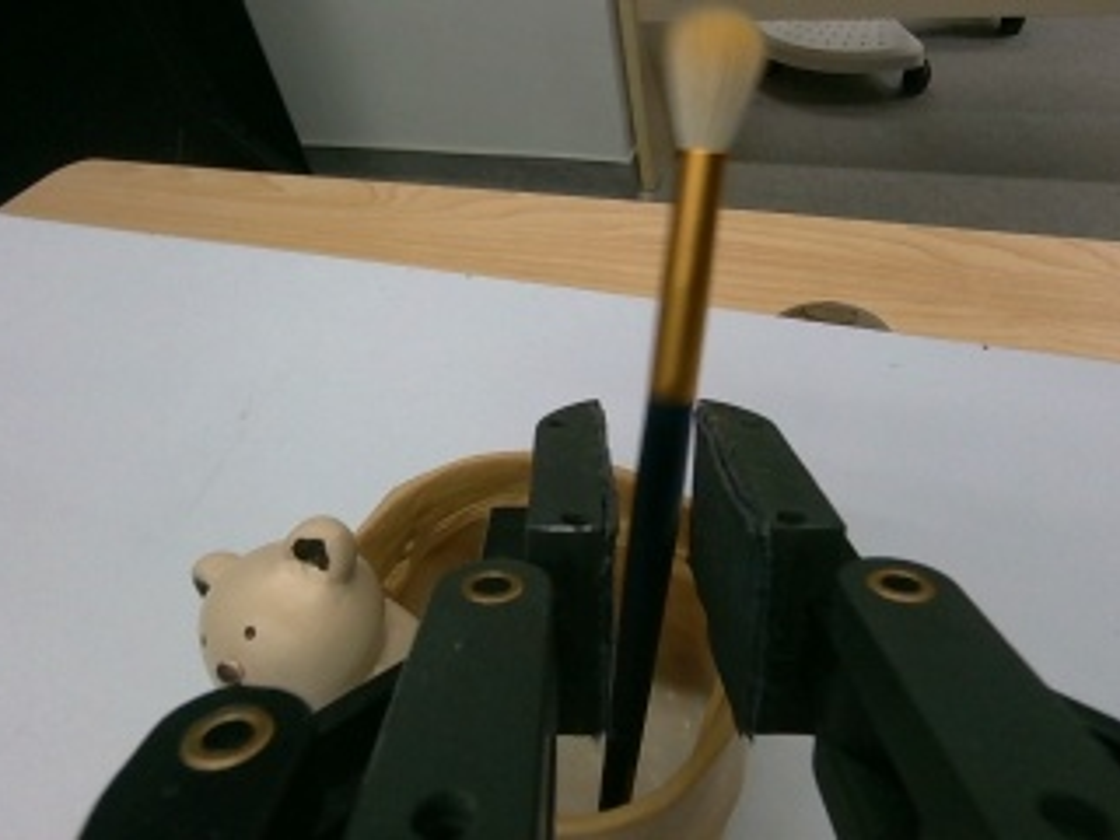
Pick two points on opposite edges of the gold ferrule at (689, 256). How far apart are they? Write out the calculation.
True size ≈ 2.8 cm
Endpoints: (669, 399), (704, 153)
Apparent size = sqrt((704 - 669)^2 + (399 - 153)^2) = 248 px
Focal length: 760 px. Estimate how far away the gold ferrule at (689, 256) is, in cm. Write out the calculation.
Distance = focal length * true size / apparent size = 760 * 2.8 / 248 = 8.6 cm
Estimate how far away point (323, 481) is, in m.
0.258
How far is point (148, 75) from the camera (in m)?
1.297
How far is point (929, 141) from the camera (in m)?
1.468
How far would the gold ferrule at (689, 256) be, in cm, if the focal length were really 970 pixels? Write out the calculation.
Distance = focal length * true size / apparent size = 970 * 2.8 / 248 = 11.0 cm
